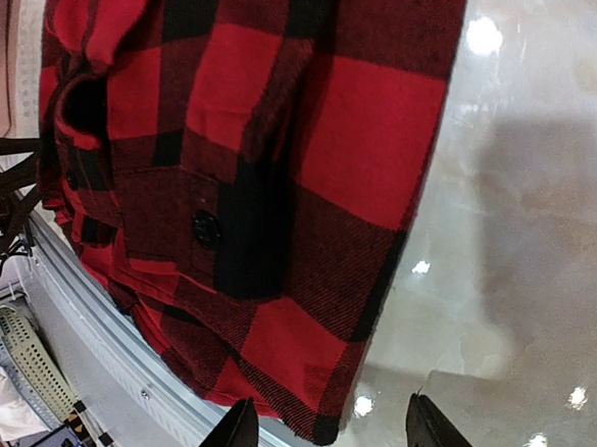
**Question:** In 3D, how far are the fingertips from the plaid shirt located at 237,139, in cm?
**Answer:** 8.3 centimeters.

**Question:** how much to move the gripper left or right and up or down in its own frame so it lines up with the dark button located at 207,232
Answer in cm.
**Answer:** 4.0 centimeters left, then 4.3 centimeters up.

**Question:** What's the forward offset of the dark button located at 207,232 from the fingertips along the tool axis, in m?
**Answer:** 0.036 meters.

